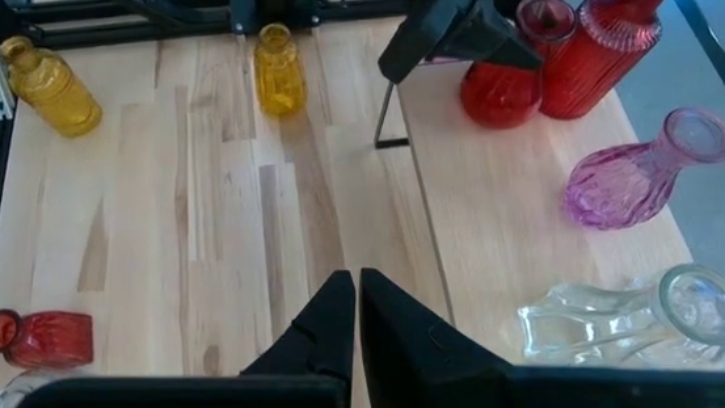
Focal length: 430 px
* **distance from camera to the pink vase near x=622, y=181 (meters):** 0.286
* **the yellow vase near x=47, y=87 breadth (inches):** 2.3
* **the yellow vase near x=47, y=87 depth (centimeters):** 46.7
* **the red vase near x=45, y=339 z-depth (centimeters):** 38.5
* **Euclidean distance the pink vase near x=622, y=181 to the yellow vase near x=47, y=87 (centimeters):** 54.8
